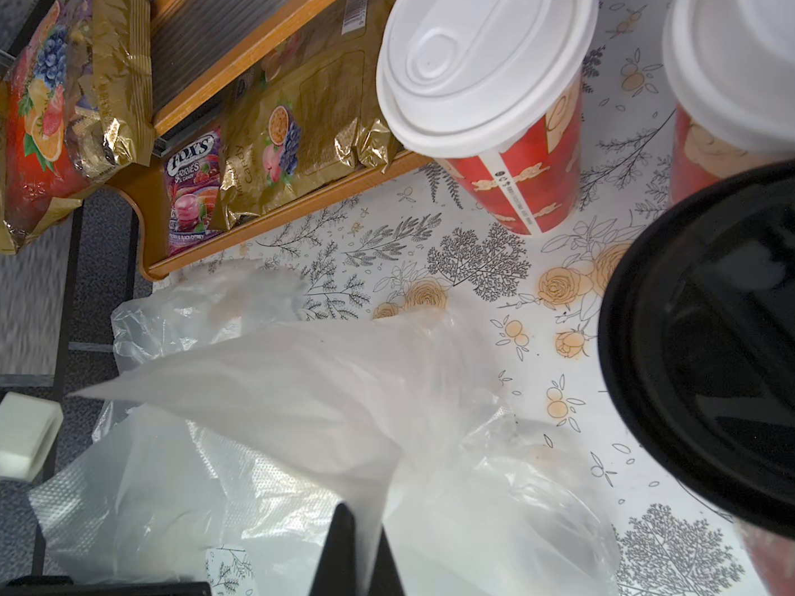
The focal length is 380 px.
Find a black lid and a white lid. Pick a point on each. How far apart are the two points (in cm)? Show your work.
Black lid: at (743, 311), depth ≈ 9.1 cm
White lid: at (489, 33), depth ≈ 14.4 cm
Difference across the image ≈ 10.7 cm
Depth difference = 14.4 - 9.1 = 5.3 cm
Straight-line distance = sqrt(difference across the image^2 + depth difference^2) = sqrt(10.7^2 + 5.3^2) = 11.9 cm
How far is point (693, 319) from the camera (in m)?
0.097
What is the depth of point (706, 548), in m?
0.217
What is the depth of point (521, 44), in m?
0.136
